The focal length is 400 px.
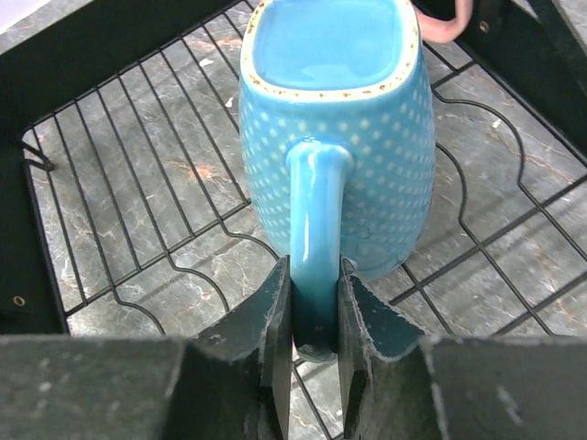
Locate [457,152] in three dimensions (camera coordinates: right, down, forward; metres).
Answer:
(0.098, -0.040, 0.229)

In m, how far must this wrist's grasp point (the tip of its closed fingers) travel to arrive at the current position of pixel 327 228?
0.039

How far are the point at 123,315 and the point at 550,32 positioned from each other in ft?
0.869

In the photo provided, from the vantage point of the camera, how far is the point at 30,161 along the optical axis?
0.937 ft

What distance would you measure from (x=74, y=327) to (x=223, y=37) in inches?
9.14

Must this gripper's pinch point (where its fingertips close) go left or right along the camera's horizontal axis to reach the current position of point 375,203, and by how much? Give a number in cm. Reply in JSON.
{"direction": "right", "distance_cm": 1.8}

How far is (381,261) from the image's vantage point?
15.1 centimetres

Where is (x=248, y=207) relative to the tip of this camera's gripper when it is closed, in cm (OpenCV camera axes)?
(-3.7, -2.5, 10.3)

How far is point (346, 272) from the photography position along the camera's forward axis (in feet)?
0.388

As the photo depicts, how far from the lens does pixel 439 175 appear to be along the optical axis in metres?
0.227

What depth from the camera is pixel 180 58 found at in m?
0.316

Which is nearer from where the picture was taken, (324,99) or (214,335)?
(214,335)

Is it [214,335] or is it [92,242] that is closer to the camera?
[214,335]

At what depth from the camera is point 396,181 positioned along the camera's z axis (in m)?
0.125

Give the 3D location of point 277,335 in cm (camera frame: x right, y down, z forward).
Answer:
(-0.3, 2.3, 7.9)

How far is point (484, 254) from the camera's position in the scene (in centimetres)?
20.2

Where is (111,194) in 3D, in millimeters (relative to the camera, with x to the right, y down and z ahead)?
(-120, -17, 270)

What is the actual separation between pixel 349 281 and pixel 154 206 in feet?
0.638

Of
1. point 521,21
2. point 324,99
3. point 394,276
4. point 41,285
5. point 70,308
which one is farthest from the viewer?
point 70,308

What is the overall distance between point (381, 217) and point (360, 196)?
0.044 ft

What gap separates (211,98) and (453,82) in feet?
0.551

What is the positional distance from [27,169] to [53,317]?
11.0 cm

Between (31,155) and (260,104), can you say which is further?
(31,155)

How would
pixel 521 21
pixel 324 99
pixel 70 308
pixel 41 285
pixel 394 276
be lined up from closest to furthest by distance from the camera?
pixel 324 99 → pixel 521 21 → pixel 394 276 → pixel 41 285 → pixel 70 308

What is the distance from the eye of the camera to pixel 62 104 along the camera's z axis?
0.290m

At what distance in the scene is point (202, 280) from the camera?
24.2cm

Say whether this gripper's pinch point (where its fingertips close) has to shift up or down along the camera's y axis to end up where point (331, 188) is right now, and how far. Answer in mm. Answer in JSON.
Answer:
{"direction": "up", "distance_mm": 26}
